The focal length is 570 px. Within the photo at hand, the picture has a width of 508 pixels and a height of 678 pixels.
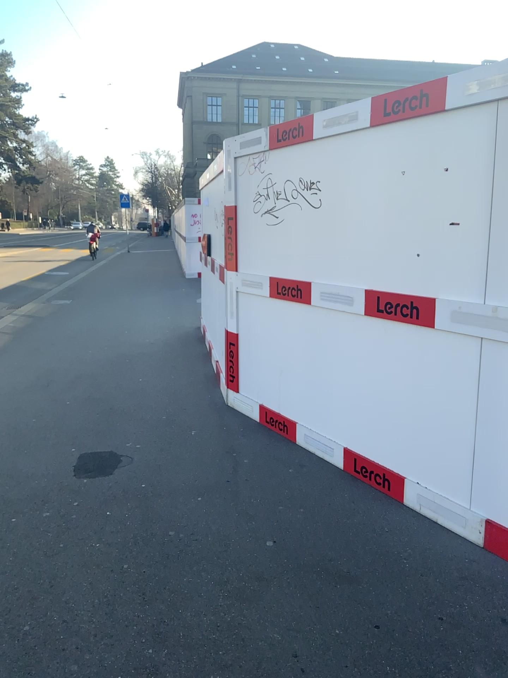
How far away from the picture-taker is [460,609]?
2.21 m

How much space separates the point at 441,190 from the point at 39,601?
2474 millimetres

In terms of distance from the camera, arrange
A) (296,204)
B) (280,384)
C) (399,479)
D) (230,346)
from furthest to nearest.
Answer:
1. (230,346)
2. (280,384)
3. (296,204)
4. (399,479)

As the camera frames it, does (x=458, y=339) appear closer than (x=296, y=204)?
Yes

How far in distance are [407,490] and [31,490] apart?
2090 mm

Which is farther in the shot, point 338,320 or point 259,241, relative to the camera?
point 259,241

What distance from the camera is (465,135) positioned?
248 cm

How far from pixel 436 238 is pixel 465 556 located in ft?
4.79

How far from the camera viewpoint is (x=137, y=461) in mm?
3607

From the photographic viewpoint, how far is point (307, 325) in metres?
3.68

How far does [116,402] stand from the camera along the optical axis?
4598 millimetres

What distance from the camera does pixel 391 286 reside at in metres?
3.01

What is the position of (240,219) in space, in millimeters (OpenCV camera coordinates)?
(-90, -830, 4211)

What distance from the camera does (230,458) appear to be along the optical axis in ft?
12.1

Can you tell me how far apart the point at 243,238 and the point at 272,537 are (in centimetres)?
226

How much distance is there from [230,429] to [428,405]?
1727mm

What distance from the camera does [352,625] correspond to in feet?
6.98

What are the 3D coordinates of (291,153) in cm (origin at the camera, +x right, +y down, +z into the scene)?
(25, -115, 366)

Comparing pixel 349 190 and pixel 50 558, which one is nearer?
pixel 50 558

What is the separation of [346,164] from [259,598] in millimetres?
2251

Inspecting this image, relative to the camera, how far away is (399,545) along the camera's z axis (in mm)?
2648

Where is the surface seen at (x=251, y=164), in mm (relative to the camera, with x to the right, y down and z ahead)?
(-11, -1183, 4008)

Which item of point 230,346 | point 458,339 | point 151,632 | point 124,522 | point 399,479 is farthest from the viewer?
point 230,346
